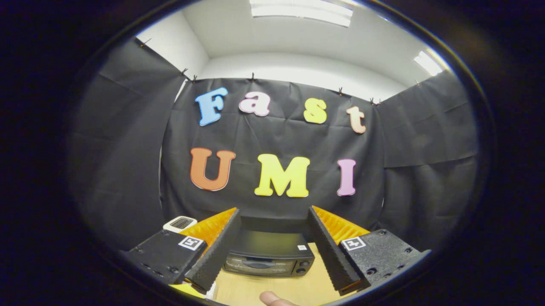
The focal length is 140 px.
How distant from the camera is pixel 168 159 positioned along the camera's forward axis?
76.2cm

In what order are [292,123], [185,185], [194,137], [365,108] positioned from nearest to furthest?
[185,185]
[194,137]
[292,123]
[365,108]

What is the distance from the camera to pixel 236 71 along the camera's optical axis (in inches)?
43.86

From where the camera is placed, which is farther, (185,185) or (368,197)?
(368,197)

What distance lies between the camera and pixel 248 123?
0.960m

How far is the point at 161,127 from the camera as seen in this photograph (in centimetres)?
73.2

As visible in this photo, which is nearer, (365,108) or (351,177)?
(351,177)

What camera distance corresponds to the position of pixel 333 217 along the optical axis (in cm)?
11.3

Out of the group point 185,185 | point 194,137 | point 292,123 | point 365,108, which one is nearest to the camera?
point 185,185

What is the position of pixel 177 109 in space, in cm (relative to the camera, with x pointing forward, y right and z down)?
(86.2, -80.8, -46.3)

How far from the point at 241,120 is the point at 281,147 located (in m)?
0.367

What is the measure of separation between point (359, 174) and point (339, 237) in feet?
3.443

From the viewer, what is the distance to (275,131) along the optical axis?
3.208ft

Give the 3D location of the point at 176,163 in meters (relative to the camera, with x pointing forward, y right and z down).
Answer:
(0.775, -0.681, 0.037)

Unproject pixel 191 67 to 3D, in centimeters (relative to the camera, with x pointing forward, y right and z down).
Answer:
(91.5, -87.1, -108.0)

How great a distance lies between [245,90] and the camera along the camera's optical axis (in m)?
1.041

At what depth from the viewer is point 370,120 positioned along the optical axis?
113.3 centimetres

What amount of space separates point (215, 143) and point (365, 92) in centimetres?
176.8

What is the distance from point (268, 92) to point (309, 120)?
1.487 feet

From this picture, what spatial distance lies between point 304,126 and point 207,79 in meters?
1.041

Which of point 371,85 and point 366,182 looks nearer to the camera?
point 366,182

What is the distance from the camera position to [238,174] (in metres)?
0.846

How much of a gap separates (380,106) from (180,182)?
2051mm
